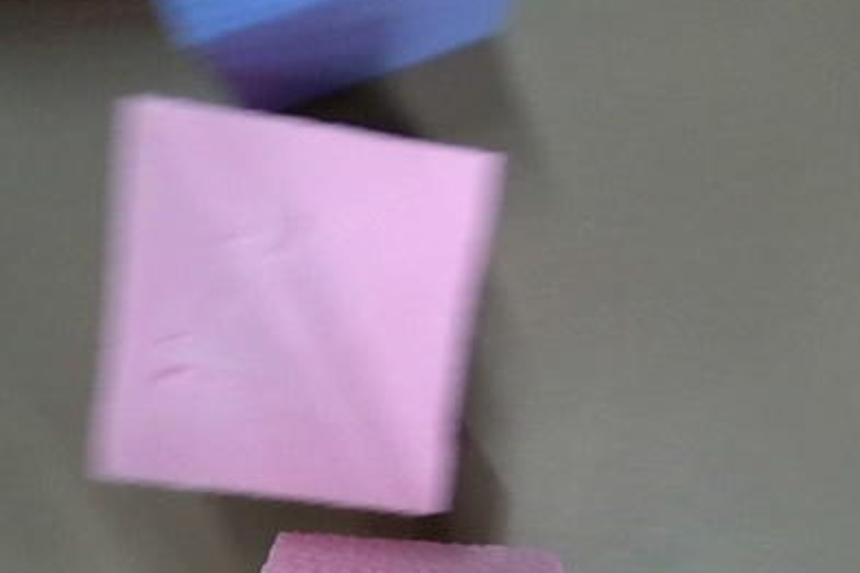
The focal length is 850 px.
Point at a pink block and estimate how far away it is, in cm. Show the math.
Location: (296, 261)
Opposite edges: (268, 495), (311, 124)
Size in pixels = √((311 − 268)² + (495 − 124)²) = 373 px
Real size ≈ 6.2 cm
Distance from the camera = focal length × real size ÷ size in pixels = 850 × 6.2 ÷ 373 = 14.1 cm
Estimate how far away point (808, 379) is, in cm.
21.0
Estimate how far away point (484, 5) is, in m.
0.169
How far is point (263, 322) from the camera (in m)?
0.140
